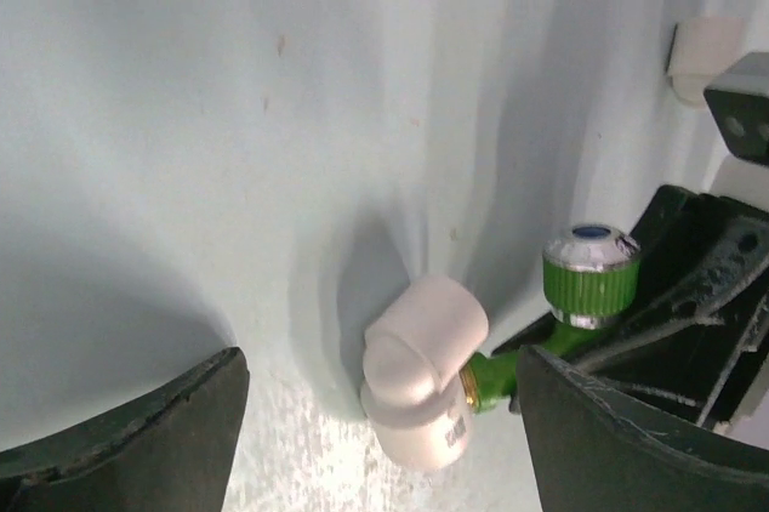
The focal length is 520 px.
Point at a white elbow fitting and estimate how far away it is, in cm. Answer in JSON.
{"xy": [423, 339], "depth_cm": 17.3}
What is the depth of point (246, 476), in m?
0.172
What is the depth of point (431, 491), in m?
0.273
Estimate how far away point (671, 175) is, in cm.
39.8
